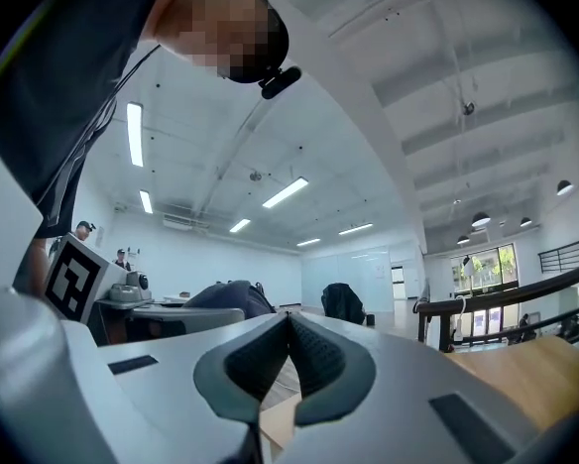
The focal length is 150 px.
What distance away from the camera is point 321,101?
1.806 m

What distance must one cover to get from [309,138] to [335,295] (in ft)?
8.709

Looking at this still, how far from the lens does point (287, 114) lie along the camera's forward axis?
6.602ft

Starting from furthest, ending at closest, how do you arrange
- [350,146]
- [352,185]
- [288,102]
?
1. [352,185]
2. [350,146]
3. [288,102]

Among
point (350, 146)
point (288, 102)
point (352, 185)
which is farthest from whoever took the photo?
point (352, 185)

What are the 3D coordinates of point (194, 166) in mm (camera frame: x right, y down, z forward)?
(-1970, -1396, 2690)

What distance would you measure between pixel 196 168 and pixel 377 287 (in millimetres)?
6194

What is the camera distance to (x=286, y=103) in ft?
6.033

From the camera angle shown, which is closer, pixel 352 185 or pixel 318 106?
pixel 318 106

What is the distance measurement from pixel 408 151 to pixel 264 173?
10.415 ft

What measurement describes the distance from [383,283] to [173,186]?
6.912 m

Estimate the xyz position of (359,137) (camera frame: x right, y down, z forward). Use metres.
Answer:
(1.283, -1.758, 2.369)

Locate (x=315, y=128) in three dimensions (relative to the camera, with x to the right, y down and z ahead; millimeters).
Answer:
(447, -1776, 2263)

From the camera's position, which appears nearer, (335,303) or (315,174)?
(335,303)

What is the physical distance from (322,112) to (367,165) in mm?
1649

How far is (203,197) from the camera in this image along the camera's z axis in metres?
3.662

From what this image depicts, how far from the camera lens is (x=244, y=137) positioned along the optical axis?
216.8cm

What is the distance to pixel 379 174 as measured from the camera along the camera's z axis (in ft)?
10.635

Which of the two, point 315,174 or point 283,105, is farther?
point 315,174

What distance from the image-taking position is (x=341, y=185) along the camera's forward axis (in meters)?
3.762

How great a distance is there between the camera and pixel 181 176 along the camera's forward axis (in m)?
2.904

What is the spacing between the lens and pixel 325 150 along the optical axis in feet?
8.899

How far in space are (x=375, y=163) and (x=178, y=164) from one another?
4.222 meters
